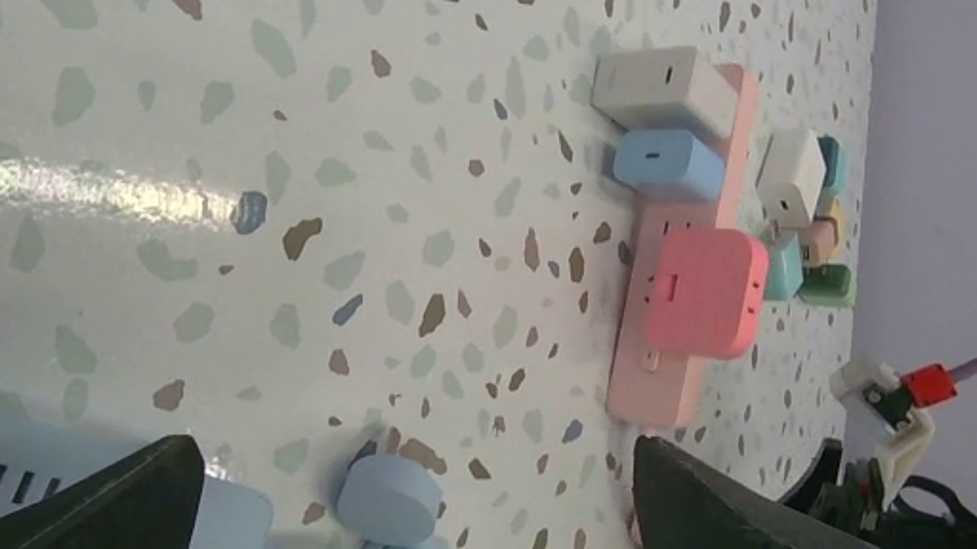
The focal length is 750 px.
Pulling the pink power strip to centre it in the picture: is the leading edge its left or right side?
left
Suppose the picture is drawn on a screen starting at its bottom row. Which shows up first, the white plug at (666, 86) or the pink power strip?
the pink power strip
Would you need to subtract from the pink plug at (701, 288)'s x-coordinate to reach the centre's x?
yes
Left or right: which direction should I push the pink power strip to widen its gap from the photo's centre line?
right
